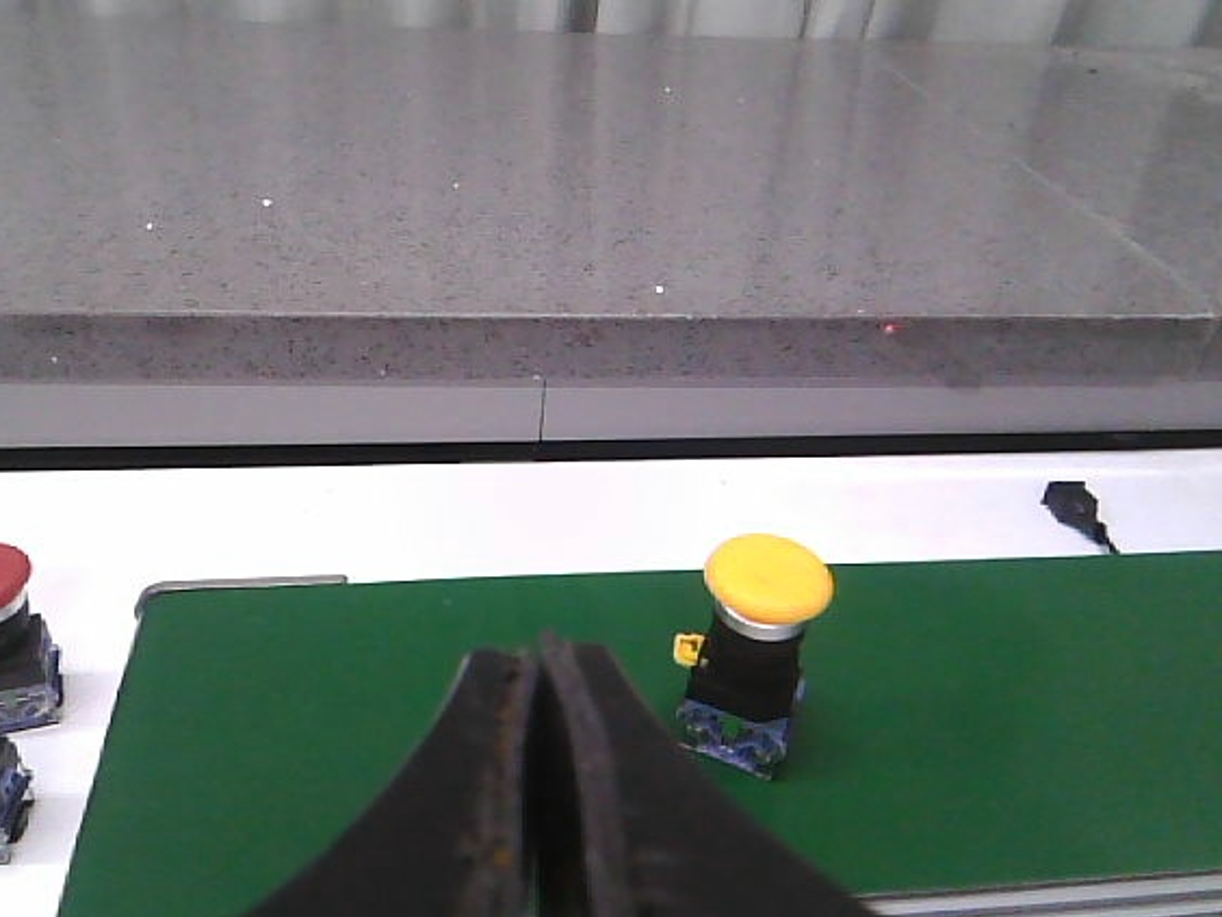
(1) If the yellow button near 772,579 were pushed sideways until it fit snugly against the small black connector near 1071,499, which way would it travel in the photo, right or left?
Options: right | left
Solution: right
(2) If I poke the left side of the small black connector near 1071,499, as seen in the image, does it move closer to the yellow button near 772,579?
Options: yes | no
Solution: no
